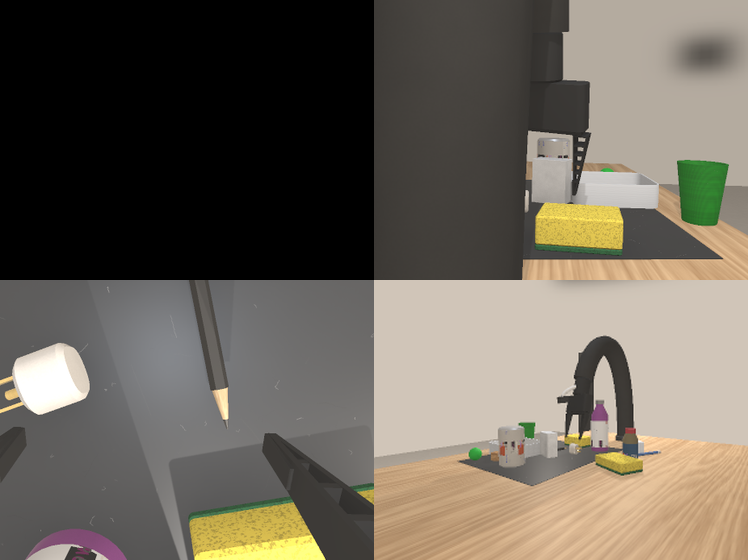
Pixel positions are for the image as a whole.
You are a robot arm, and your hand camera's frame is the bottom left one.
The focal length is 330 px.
tcp to the pencil along the approach axis, how far
Measure in inches. -> 2 in
The gripper tips — how far from the plug? Measure in inches. -> 2 in
How far do the fingertips need to slide left or right to match up with the pencil? Measure in inches. -> Right by 1 in
